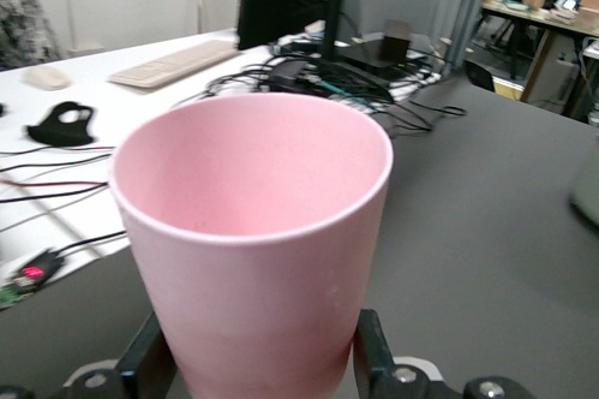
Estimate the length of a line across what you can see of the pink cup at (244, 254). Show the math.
True size ≈ 5.8 cm
Opposite edges: (128, 230), (367, 280)
Apparent size = sqrt((367 - 128)^2 + (280 - 230)^2) = 244 px
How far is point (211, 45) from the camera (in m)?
1.391
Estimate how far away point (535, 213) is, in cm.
82.9
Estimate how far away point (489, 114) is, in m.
1.208
